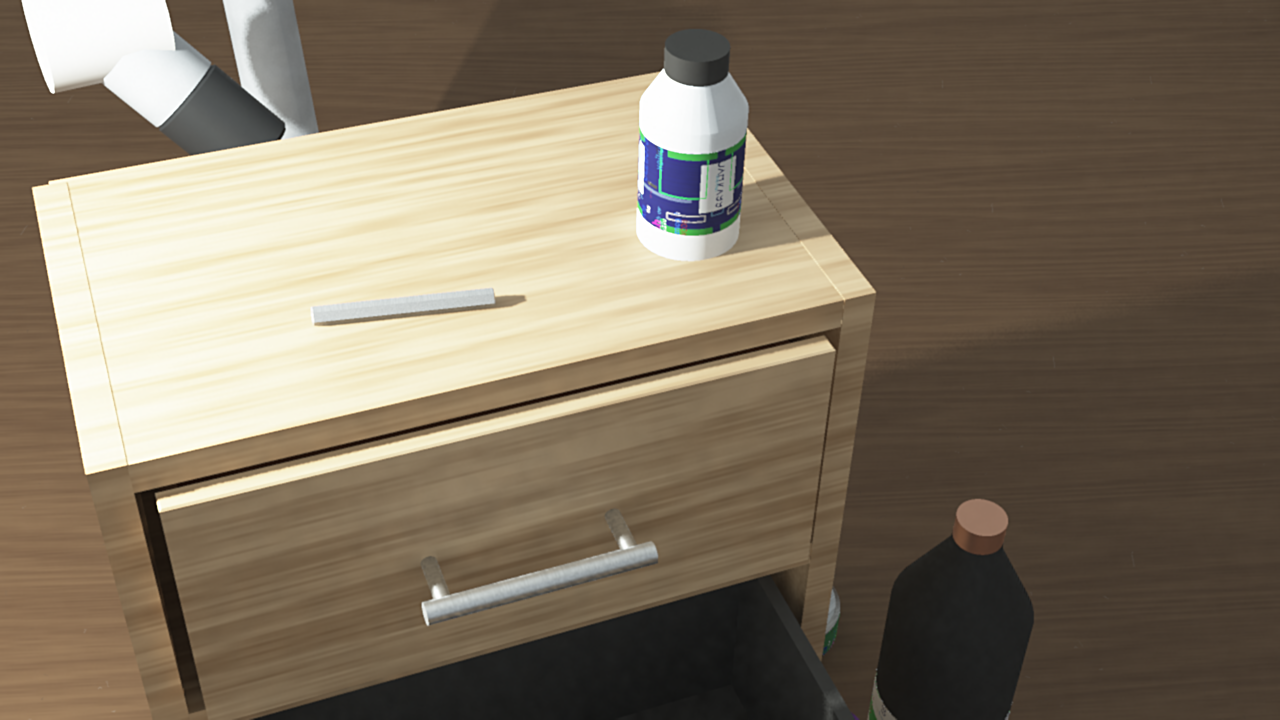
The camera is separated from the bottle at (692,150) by 0.76 m.
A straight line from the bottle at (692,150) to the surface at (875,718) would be 0.47 m long.
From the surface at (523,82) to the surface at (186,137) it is 0.84 m.
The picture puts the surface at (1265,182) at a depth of 1.80 m.
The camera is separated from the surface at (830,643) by 1.28 m.
